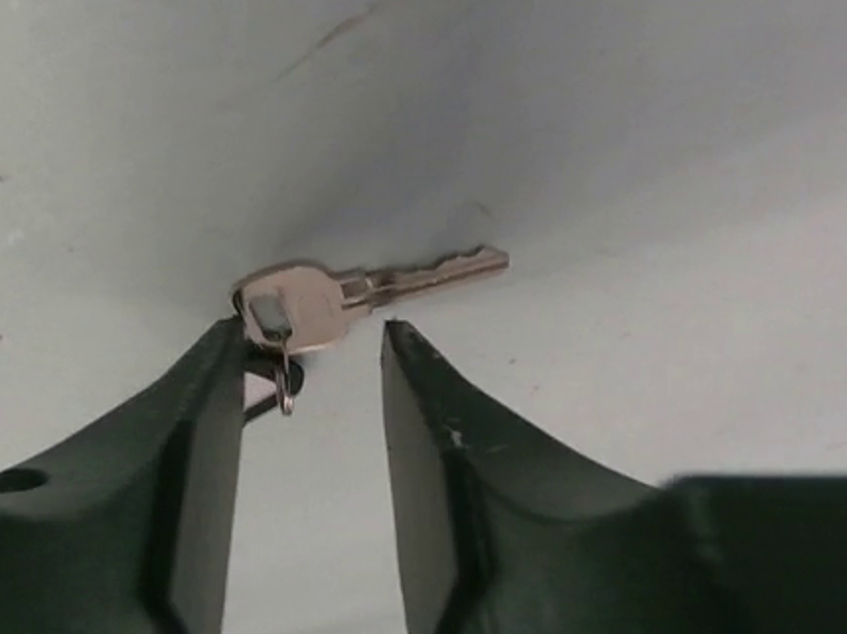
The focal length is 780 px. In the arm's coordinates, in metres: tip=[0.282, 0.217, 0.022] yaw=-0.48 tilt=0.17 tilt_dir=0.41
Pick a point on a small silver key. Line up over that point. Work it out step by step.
Small silver key: pixel (299, 307)
Going straight down, the gripper lands at: (306, 280)
Gap right in the picture ≈ -0.002 m
Gap up in the picture ≈ -0.008 m
Picture right, in the arm's axes = (cos(yaw), sin(yaw)) = (cos(-0.48), sin(-0.48)) = (0.887, -0.462)
Picture up, in the arm's axes = (-sin(yaw), cos(yaw)) = (0.462, 0.887)
Move = gap right · picture right + gap up · picture up = -0.002 · (0.887, -0.462) + (-0.008) · (0.462, 0.887) = (-0.005, -0.006) m
New position = tip + move = (0.282, 0.217) + (-0.005, -0.006) = (0.277, 0.211) m
Distance to move = √((-0.005)² + (-0.006)²) = 0.008 m
Lined up before moving (within 0.02 m)? 0.008 < 0.02, so yes
